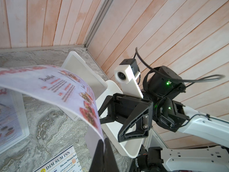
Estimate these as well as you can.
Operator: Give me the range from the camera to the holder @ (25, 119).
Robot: 8.9 inches
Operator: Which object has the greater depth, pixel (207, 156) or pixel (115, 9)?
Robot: pixel (115, 9)
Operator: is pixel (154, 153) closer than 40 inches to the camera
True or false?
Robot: true
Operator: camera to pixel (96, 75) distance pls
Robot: 12.2 inches
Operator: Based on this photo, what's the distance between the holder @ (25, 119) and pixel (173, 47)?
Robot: 27.5 inches
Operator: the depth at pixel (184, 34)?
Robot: 20.9 inches
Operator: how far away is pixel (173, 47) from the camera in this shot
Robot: 22.2 inches
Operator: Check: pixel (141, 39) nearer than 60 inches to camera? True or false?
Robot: true
